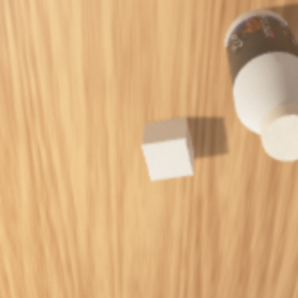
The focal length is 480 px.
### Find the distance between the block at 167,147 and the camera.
40.9 cm or so.

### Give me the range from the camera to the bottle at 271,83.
It's roughly 28.2 cm from the lens.

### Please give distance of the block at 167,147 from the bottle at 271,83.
My estimate is 14.4 cm.

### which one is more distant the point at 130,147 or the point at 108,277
It would be the point at 108,277.

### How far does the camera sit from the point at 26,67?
Depth: 42.0 cm.

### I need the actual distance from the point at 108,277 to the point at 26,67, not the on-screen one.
roughly 26.2 cm

